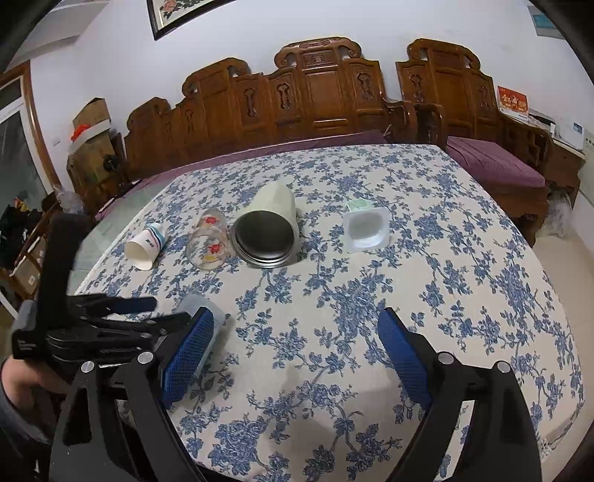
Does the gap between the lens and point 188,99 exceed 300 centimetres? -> no
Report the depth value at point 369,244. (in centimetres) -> 31.0
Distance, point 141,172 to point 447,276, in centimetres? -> 219.5
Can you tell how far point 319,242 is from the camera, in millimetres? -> 343
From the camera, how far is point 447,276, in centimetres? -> 24.6
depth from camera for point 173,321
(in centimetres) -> 17.6
